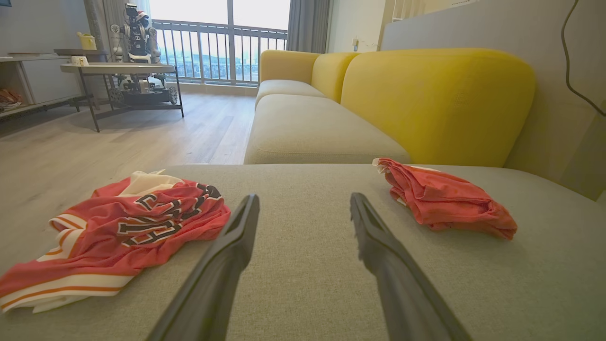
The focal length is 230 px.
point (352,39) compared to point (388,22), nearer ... Point (388,22).
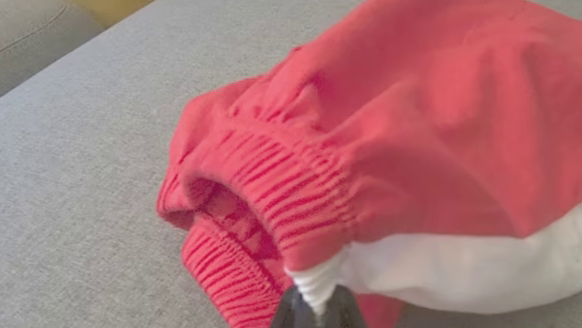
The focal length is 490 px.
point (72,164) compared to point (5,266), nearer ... Point (5,266).
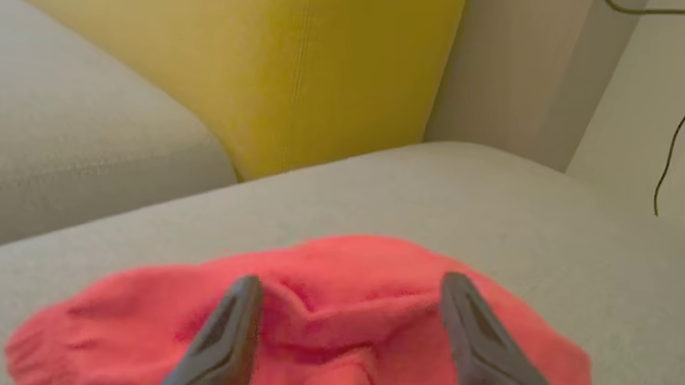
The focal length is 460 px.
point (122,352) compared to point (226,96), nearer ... Point (122,352).
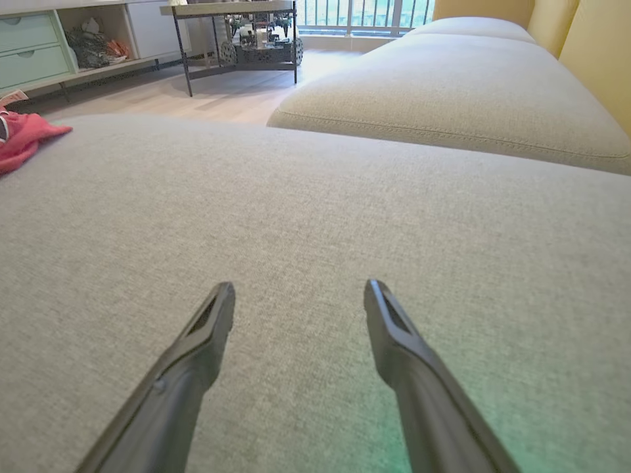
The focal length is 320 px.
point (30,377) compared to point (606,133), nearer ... Point (30,377).
